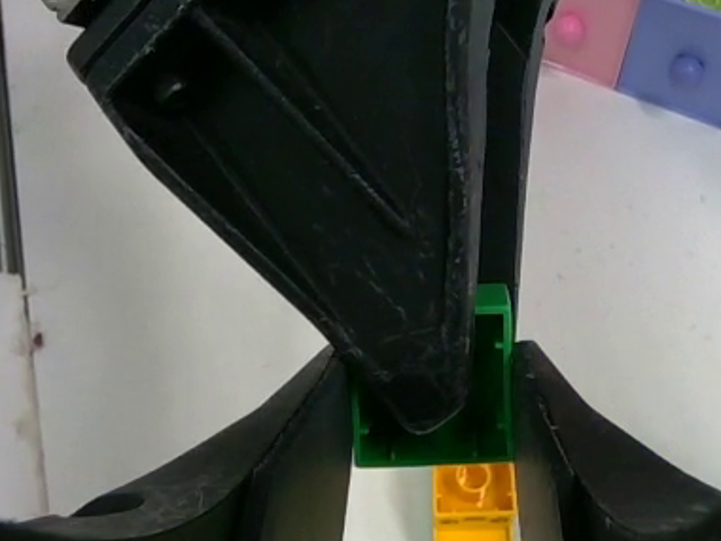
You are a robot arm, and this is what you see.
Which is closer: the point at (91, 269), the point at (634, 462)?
the point at (634, 462)
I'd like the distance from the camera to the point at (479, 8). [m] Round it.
approx. 0.11 m
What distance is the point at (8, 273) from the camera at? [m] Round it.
approx. 0.42 m
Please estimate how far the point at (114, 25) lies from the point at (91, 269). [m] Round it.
approx. 0.31 m
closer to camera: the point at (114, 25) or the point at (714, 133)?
the point at (114, 25)
